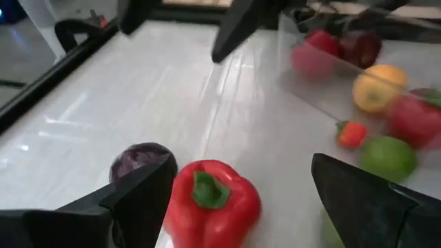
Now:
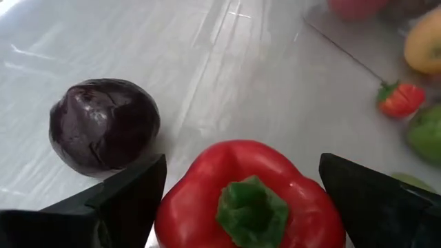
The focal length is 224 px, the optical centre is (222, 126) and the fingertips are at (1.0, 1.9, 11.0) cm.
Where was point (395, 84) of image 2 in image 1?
[344, 124]
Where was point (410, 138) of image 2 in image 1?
[361, 163]
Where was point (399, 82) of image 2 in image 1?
[346, 122]
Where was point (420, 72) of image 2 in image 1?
[369, 112]
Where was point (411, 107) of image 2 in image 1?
[356, 140]
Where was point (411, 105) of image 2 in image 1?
[356, 139]
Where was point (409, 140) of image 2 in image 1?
[361, 164]
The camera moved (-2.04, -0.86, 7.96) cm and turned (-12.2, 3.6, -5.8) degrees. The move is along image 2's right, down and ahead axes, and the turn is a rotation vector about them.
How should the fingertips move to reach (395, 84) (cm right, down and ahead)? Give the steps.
Same point in image 1: (344, 124)
Lens distortion: small
With the camera's turn undone = (344, 124) rotated by (12.2, -3.6, 5.8) degrees = (330, 88)
Shift in x = 330 − 395 = -65 px
Pixels from centre = 330 − 222 = 108 px
Depth = (focal length × move right − pixels from centre × move ahead) / shift = (224 × (-2.04) − 108 × 7.96) / (-65) = (-456.96 − 859.68) / (-65) = -1316.64 / (-65) = 20.3 cm
Right of the camera ≈ 15.9 cm
Down from the camera ≈ -3.8 cm
Offset = (right, down, depth) − fingertips = (15.9, -3.8, 20.3) − (1.0, 1.9, 11.0) = (14.9, -5.7, 9.3) cm
Between the fingers? no
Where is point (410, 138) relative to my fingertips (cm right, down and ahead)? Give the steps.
Same point in image 1: (361, 163)
Lens distortion: small
With the camera's turn undone = (361, 163) rotated by (12.2, -3.6, 5.8) degrees = (338, 127)
Shift in x = 338 − 410 = -72 px
Pixels from centre = 338 − 222 = 116 px
Depth = (focal length × move right − pixels from centre × move ahead) / shift = (224 × (-2.04) − 116 × 7.96) / (-72) = (-456.96 − 923.36) / (-72) = -1380.32 / (-72) = 19.2 cm
Right of the camera ≈ 16.3 cm
Down from the camera ≈ 1.1 cm
Offset = (right, down, depth) − fingertips = (16.3, 1.1, 19.2) − (1.0, 1.9, 11.0) = (15.3, -0.8, 8.2) cm
Between the fingers? no
